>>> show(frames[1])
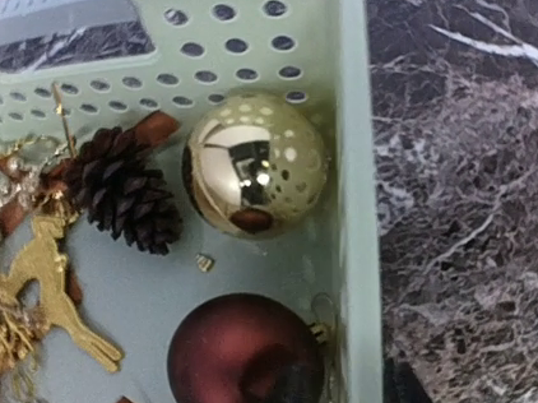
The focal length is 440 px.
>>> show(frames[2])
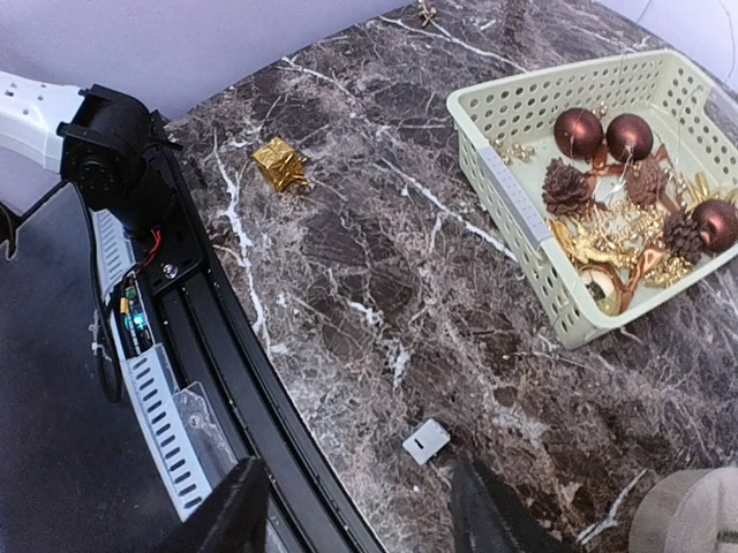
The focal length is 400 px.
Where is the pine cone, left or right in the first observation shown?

Left.

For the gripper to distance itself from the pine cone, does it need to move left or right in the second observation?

Left.

